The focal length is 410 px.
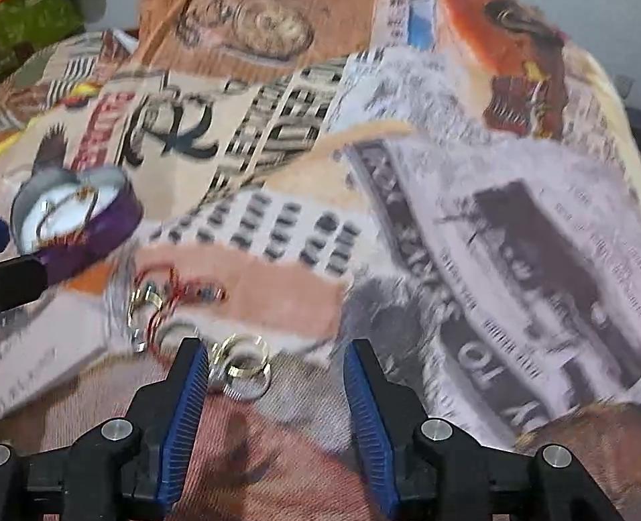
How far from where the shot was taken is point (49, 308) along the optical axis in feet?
0.623

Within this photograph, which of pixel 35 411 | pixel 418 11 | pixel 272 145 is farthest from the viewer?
pixel 418 11

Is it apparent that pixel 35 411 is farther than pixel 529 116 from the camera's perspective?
No

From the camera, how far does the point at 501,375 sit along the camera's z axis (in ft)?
0.573

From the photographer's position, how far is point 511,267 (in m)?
0.237

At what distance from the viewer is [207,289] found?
19.8 cm

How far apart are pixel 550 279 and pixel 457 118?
0.193 metres

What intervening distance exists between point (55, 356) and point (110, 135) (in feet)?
0.817

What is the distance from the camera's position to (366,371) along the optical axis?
0.344ft

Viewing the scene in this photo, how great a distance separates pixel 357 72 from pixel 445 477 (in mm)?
420

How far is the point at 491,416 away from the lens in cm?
15.7

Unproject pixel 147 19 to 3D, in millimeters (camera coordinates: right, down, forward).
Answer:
(-274, -400, 556)

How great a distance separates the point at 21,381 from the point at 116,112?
0.993ft

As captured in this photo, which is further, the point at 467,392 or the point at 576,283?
the point at 576,283

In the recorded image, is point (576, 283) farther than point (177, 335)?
Yes

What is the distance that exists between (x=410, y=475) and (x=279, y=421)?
0.308 ft

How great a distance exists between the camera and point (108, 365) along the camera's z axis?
168 millimetres

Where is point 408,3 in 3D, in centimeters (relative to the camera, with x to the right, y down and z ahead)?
(18.2, -48.3, 66.8)

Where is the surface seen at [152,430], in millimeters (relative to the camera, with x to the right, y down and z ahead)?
(-34, 36, 77)

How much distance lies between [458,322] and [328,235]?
8.4 cm

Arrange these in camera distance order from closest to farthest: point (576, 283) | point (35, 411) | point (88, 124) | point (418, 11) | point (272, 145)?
point (35, 411) < point (576, 283) < point (272, 145) < point (88, 124) < point (418, 11)

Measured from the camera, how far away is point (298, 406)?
0.160 meters

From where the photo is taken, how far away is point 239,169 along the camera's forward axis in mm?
312
